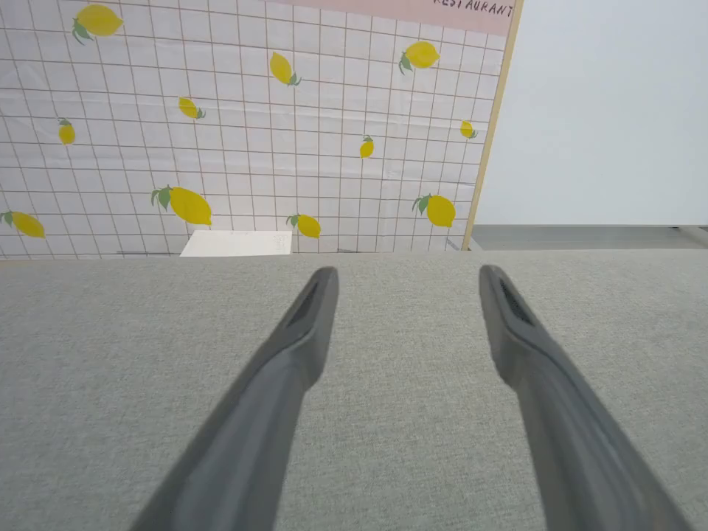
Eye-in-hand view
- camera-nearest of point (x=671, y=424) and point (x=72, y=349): Point (x=671, y=424).
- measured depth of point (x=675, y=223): 1253 mm.
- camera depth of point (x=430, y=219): 935 mm.
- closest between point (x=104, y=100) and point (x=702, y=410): Point (x=702, y=410).
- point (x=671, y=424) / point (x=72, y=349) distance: 413 mm.
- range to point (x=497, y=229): 1181 mm.
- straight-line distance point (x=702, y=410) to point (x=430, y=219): 745 mm.
